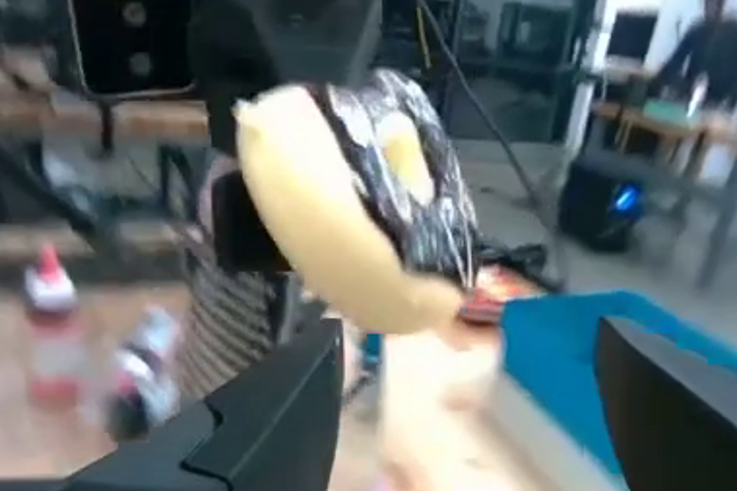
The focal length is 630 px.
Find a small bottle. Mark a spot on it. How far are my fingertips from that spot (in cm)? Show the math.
Where the fingertips would meet: pixel (487, 351), depth ≈ 10.9 cm
Small bottle: pixel (61, 346), depth ≈ 46.4 cm
Ahead = object depth − fingertip depth = 46.4 − 10.9 = 35.5 cm
Right of the fingertips ≈ -28.1 cm
Down from the fingertips ≈ 5.8 cm
Distance = √(ahead² + right² + down²) = √(35.5² + (-28.1)² + 5.8²) = 45.6 cm
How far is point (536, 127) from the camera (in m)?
5.801
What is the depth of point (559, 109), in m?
5.759
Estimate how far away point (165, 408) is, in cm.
46.3
